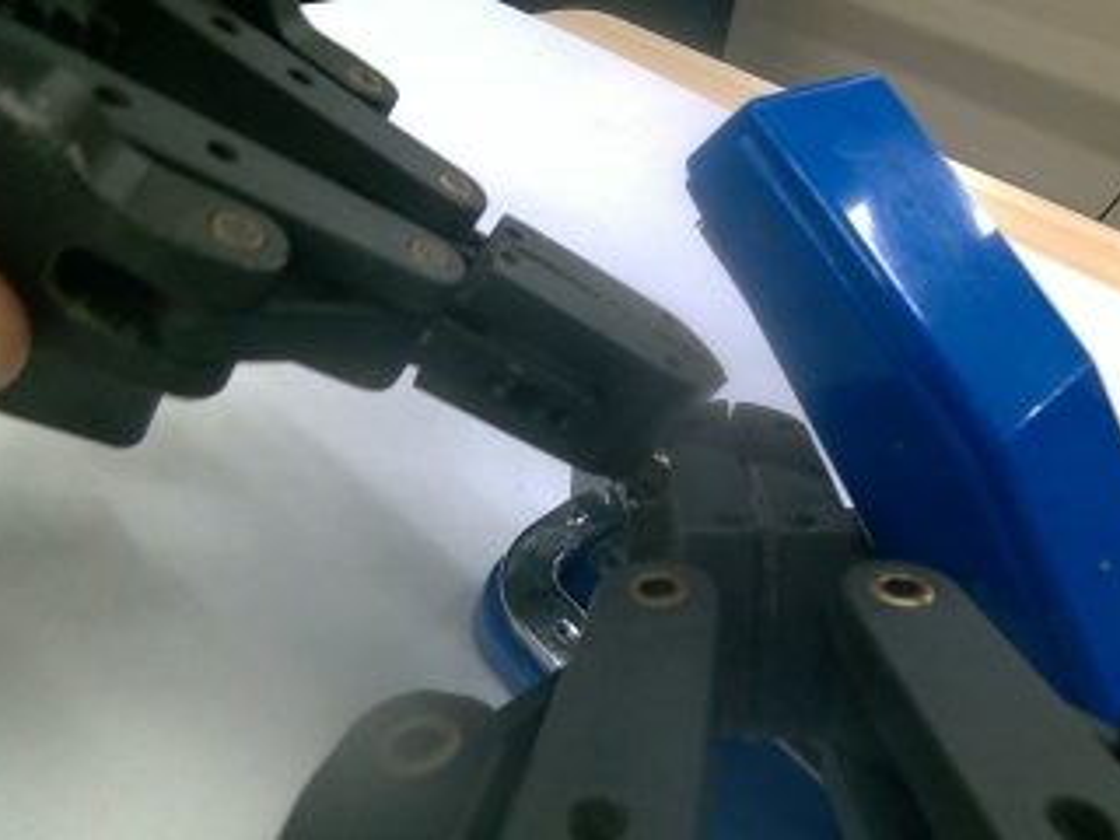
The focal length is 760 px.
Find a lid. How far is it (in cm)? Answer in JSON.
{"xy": [943, 351], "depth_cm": 6.5}
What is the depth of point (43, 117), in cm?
6.3
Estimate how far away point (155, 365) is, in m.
0.070
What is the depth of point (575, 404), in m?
0.103
